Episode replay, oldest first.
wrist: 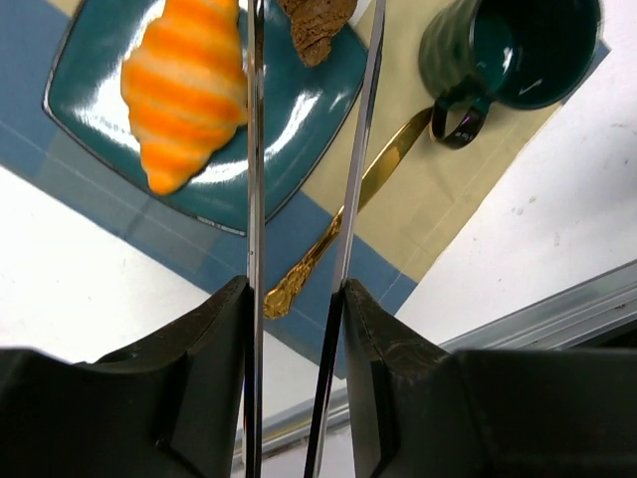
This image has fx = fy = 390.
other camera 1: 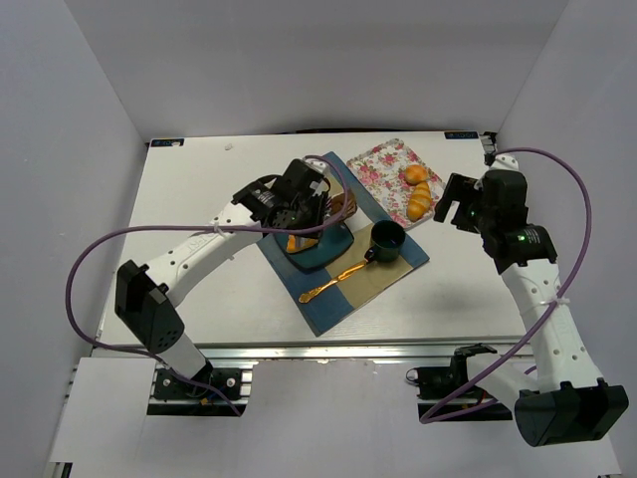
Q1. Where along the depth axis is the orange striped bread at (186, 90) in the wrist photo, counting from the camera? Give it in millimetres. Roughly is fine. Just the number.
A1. 237

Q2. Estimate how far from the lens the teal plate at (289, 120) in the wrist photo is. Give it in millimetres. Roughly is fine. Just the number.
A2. 294

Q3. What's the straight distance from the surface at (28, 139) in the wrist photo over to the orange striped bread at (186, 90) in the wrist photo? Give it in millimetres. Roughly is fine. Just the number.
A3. 139

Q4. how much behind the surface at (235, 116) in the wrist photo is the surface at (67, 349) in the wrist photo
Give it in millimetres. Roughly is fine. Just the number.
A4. 71

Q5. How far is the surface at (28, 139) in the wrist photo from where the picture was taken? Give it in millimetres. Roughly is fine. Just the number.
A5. 281

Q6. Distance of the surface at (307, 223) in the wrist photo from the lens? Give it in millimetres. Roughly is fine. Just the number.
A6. 332

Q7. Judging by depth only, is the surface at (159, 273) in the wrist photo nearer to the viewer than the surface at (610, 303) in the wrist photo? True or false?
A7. True.

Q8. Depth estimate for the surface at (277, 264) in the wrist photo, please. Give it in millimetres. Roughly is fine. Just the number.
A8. 337

